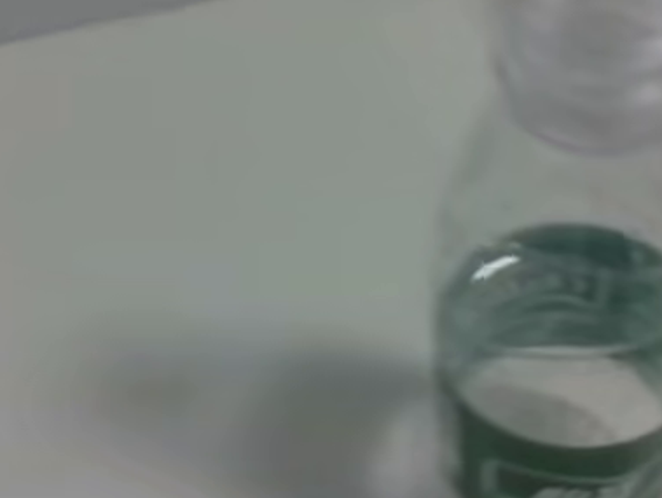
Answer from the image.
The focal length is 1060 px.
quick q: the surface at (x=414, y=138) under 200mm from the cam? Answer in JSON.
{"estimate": false}
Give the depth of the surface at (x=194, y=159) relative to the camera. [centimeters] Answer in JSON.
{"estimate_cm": 38.7}
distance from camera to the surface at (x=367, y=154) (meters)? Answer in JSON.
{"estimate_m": 0.385}
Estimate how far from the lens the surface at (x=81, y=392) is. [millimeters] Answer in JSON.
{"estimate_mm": 318}
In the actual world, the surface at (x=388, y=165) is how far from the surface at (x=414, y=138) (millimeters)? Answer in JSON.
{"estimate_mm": 17}
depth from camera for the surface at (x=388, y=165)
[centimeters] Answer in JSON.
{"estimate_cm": 37.9}
